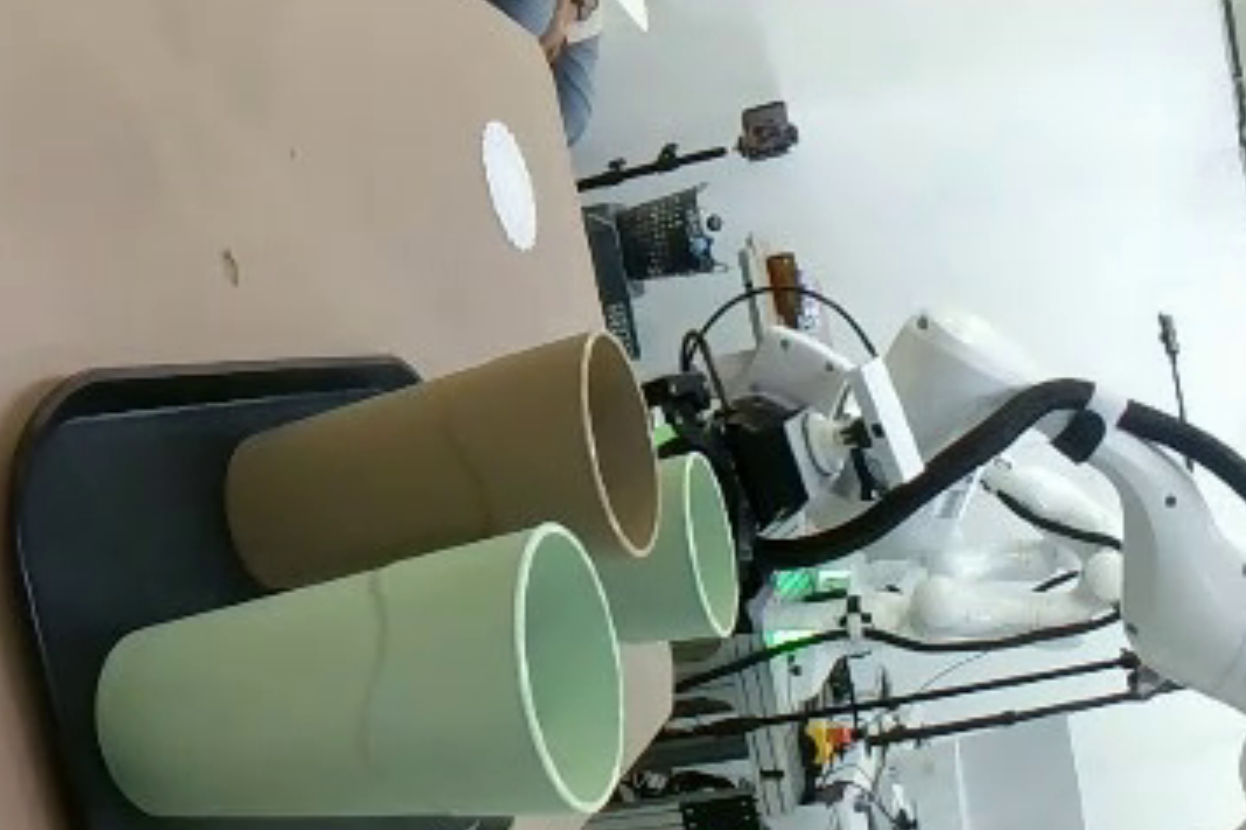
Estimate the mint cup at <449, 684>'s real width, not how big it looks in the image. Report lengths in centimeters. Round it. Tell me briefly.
About 7 centimeters.
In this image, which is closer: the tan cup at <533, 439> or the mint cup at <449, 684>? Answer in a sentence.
I'd say the mint cup.
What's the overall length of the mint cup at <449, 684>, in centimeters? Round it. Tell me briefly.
17 centimeters or so.
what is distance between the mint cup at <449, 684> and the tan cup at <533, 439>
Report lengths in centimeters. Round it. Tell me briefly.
About 12 centimeters apart.
